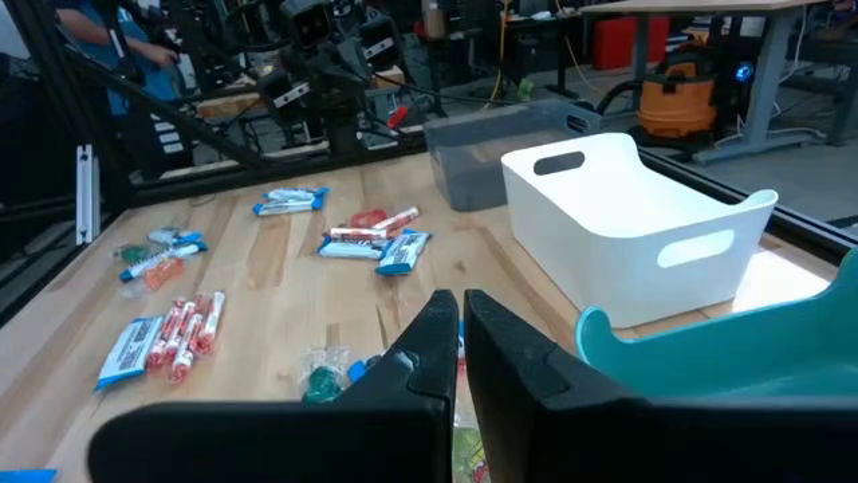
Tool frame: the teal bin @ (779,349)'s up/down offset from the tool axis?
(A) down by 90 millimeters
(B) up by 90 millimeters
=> A
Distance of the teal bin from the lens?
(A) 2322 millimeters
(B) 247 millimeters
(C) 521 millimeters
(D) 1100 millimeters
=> B
